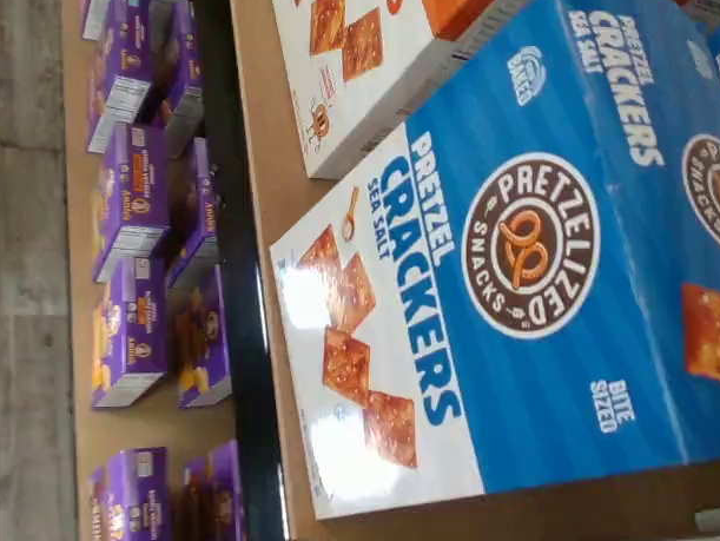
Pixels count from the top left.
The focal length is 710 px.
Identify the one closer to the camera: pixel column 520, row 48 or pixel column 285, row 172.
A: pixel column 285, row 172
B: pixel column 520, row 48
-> B
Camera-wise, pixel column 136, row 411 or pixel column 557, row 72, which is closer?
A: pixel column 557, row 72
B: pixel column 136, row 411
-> A
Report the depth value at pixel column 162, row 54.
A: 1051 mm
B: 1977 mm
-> A
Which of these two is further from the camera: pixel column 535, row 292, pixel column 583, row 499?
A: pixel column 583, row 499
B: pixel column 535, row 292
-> A
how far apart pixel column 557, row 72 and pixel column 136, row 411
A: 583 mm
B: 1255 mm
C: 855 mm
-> C
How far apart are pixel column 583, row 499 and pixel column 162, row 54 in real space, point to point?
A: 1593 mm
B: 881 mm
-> B
